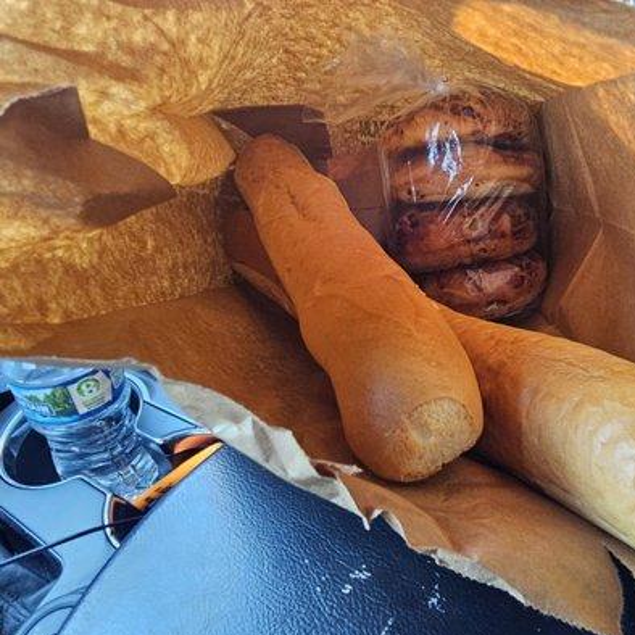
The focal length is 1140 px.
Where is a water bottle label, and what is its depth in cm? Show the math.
Position in the image: (70, 397)
Endpoints: (21, 406), (121, 385)
Size in the image = √((121 - 21)² + (406 - 385)²) = 102 px
Real size ≈ 7.0 cm
Distance from the camera = focal length · real size / size in the image = 1140 · 7.0 / 102 = 78.2 cm
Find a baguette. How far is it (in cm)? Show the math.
Position in the image: (361, 319)
Endpoints: (255, 139), (445, 461)
Size in the image = √((445 - 255)² + (461 - 139)²) = 374 px
Real size ≈ 18.5 cm
Distance from the camera = focal length · real size / size in the image = 1140 · 18.5 / 374 = 56.4 cm
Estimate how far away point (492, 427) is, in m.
0.575
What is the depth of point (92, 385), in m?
0.778
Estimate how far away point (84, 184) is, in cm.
50.6
